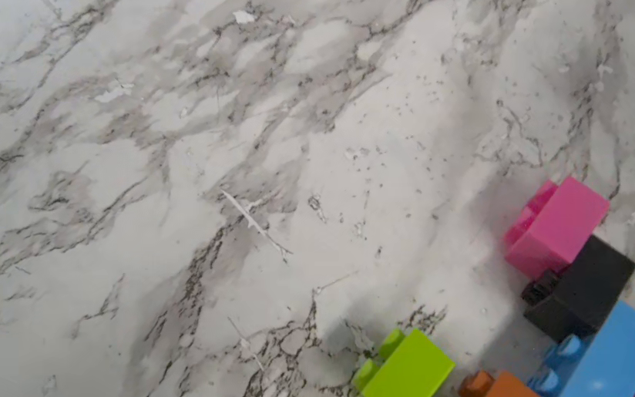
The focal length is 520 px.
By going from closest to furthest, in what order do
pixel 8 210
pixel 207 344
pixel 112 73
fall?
pixel 207 344 < pixel 8 210 < pixel 112 73

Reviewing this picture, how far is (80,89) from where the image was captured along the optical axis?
0.279 meters

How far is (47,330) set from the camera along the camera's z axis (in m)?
0.229

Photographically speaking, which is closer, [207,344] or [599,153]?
[207,344]

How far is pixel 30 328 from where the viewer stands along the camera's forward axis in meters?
0.229

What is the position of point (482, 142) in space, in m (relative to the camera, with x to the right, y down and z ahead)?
(0.081, -0.026, 0.269)

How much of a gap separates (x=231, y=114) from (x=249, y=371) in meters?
0.124

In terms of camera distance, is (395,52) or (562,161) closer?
(562,161)

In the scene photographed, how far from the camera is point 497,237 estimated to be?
250 mm

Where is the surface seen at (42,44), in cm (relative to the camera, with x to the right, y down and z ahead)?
(-16.2, -8.5, 29.2)

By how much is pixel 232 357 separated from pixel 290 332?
0.028 meters

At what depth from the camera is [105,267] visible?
0.241 m

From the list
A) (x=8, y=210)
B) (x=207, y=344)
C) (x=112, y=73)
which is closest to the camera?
(x=207, y=344)

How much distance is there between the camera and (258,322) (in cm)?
23.2

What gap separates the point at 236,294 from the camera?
0.778 ft

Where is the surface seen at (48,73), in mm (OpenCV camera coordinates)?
(-154, -66, 284)

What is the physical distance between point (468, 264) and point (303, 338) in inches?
3.23

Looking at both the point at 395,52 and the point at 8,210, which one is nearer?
the point at 8,210

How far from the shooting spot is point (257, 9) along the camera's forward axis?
0.302 metres

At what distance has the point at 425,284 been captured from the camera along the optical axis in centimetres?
24.1

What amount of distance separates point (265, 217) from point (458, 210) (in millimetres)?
92

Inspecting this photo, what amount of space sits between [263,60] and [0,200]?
0.155 meters

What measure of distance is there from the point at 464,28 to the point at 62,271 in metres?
0.243
